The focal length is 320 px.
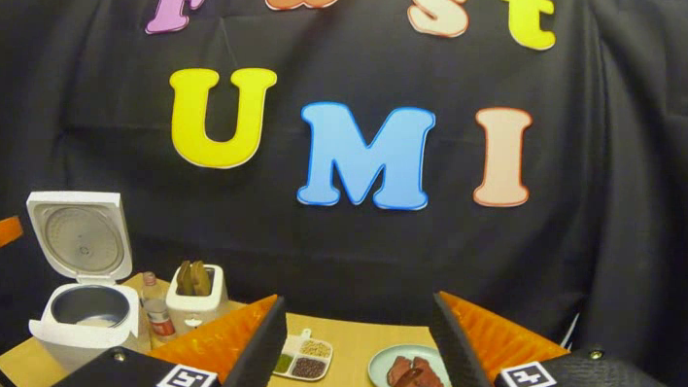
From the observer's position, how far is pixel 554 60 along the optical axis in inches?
27.65

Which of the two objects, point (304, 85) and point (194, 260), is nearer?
point (304, 85)

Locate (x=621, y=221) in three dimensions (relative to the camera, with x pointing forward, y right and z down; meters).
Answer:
(0.592, 0.750, 0.109)

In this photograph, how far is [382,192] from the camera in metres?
0.811

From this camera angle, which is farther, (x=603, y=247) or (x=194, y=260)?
(x=194, y=260)

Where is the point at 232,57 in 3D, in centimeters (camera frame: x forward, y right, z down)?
(74.9, -31.5, -41.8)

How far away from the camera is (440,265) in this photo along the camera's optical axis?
834mm

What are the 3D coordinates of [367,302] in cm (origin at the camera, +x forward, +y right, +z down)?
(87.3, 6.7, 37.0)

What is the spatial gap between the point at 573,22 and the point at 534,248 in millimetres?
861

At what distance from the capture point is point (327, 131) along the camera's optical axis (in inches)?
31.31

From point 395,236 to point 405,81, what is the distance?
47.3 centimetres

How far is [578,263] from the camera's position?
738 millimetres

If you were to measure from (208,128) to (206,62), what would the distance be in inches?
8.58

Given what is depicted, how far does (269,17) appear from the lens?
728 mm

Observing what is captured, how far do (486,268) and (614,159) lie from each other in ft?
1.732

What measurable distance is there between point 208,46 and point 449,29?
0.691 metres

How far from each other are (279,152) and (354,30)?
1.408 feet

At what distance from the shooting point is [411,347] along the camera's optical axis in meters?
0.680

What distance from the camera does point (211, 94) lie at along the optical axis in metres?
0.768

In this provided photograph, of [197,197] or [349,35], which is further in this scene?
[197,197]

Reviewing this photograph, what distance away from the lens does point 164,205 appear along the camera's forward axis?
82.9 centimetres
